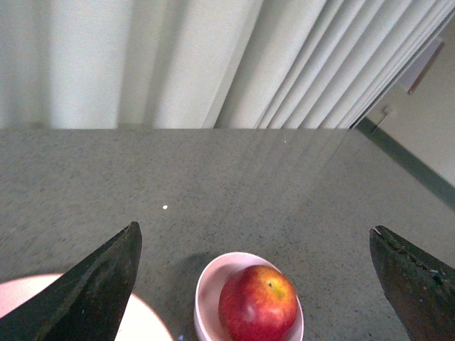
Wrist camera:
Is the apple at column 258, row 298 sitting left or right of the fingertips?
right
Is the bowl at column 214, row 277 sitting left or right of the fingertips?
left
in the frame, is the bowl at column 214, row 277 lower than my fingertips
yes
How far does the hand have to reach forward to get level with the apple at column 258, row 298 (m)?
0.090 m
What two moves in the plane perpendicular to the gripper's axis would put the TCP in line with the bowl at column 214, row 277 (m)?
left by 0.022 m; down by 0.177 m
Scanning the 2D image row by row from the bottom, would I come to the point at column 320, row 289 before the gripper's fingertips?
yes
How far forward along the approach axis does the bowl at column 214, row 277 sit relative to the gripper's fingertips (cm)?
13.0 cm
